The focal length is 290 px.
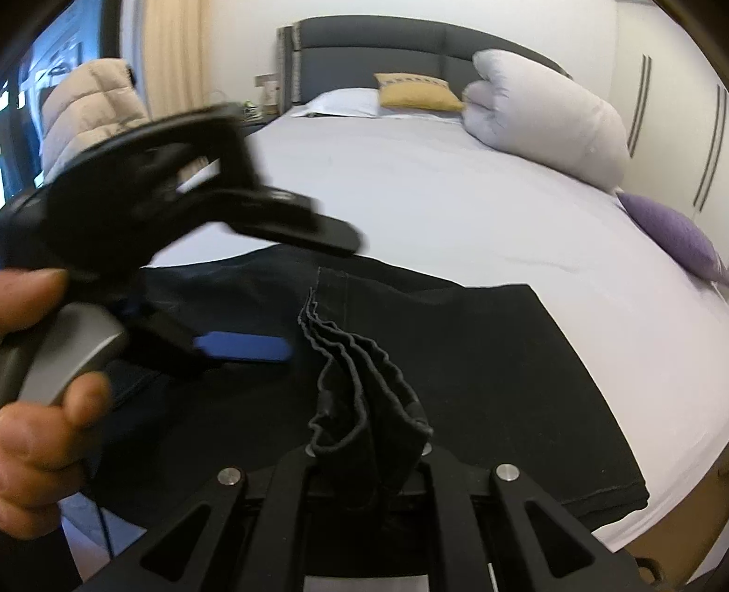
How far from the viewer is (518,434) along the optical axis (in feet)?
0.499

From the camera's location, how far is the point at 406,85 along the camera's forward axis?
121.3 cm

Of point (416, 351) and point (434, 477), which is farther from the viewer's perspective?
point (416, 351)

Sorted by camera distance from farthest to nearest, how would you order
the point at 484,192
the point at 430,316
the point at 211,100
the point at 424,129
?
the point at 211,100, the point at 424,129, the point at 484,192, the point at 430,316

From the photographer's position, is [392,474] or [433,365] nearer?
[392,474]

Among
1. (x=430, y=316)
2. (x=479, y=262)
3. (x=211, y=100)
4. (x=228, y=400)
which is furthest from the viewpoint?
(x=211, y=100)

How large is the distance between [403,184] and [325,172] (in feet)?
0.553

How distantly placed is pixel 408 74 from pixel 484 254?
5.265ft

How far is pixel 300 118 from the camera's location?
1.196 m

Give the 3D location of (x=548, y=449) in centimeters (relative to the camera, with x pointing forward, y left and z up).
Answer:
(14.2, -12.4, -10.0)

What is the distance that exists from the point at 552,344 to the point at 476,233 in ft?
0.755

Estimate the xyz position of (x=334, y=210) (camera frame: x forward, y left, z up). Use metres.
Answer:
(0.430, 0.046, 0.134)

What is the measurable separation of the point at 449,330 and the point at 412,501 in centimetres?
16.2

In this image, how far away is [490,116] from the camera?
81.0 cm

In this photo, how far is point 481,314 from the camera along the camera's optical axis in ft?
0.759

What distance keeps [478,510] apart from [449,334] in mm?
162

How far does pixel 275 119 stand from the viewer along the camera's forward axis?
4.931 ft

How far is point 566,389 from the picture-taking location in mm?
175

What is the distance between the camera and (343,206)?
0.438m

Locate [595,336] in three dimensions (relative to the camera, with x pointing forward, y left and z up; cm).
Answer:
(25.1, -27.0, -4.1)

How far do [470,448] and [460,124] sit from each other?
1.483 m

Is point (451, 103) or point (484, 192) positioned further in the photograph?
point (451, 103)

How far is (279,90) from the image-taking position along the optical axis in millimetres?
1490
